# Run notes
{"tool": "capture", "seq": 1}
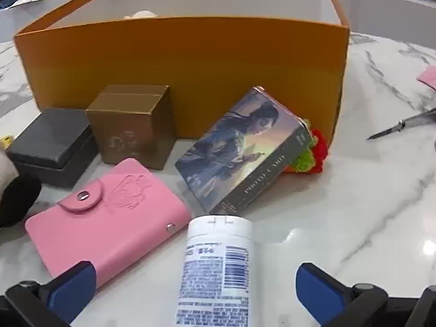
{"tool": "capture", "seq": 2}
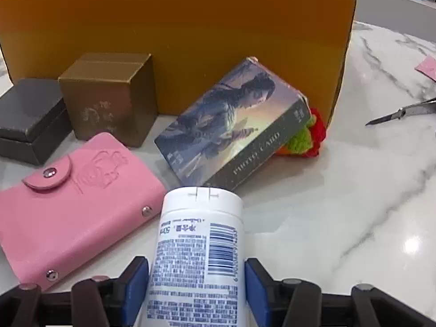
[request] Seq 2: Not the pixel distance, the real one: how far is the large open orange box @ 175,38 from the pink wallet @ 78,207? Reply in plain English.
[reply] I'd say 0.131 metres.
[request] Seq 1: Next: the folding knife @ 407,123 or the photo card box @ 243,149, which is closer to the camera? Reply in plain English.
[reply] Closer: the photo card box
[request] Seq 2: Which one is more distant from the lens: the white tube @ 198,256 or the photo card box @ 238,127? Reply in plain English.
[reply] The photo card box.
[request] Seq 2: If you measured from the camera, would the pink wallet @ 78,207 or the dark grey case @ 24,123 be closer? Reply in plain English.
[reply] The pink wallet is in front.
